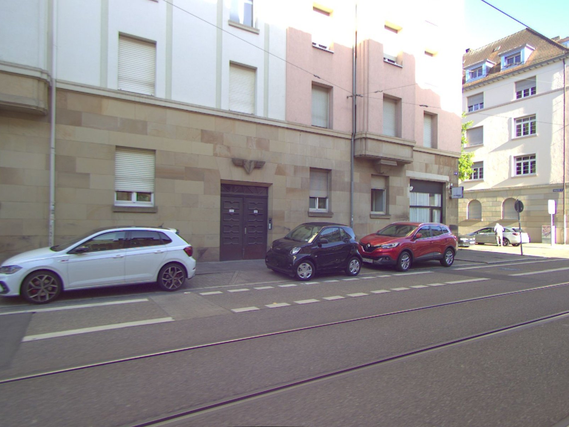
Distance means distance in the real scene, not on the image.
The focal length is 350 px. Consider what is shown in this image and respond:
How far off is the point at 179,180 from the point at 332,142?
23.3 feet

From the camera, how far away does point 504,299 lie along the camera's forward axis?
716 cm

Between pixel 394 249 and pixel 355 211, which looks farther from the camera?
pixel 355 211

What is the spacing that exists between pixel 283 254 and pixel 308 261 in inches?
28.4

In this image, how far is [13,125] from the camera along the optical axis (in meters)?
9.38

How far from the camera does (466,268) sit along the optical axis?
1226 cm

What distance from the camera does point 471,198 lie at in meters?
35.4

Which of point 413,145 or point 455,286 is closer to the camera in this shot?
point 455,286

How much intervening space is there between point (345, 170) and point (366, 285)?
320 inches

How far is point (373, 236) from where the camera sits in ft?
40.6

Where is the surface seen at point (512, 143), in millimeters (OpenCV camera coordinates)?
(20248, -5954, 32110)

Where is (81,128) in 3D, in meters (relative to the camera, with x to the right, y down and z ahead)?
(-6.09, -2.44, 10.28)

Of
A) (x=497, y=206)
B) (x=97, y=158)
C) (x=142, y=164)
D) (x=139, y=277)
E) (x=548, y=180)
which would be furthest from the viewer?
(x=497, y=206)

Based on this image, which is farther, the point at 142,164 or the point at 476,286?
the point at 142,164

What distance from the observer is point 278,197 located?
14.1m

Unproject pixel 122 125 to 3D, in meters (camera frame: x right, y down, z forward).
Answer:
(-5.14, -2.69, 10.90)

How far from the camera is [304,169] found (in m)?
14.8

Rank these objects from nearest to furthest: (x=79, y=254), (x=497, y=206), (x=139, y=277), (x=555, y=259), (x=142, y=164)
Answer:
(x=79, y=254) → (x=139, y=277) → (x=142, y=164) → (x=555, y=259) → (x=497, y=206)

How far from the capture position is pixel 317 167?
15.4 meters

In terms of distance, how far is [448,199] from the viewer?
20205 mm

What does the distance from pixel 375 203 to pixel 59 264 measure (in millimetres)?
14625

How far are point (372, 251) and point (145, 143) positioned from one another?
27.3 ft

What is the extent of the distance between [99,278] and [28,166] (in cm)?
487
